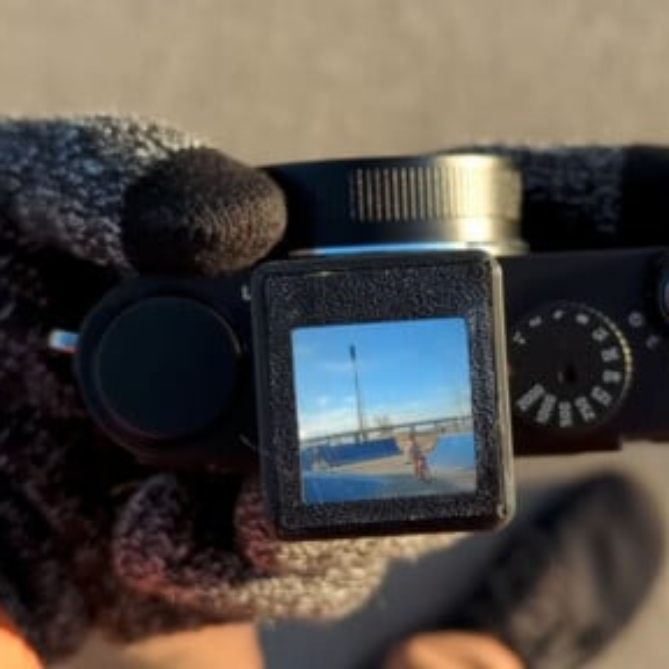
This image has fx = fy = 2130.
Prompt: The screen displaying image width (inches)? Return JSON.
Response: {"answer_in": 1.0}

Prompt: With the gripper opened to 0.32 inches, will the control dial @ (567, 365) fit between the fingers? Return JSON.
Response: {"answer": false}

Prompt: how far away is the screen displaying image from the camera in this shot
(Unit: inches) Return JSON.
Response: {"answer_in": 12.5}

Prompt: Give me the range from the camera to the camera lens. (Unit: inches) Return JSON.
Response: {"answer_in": 13.5}

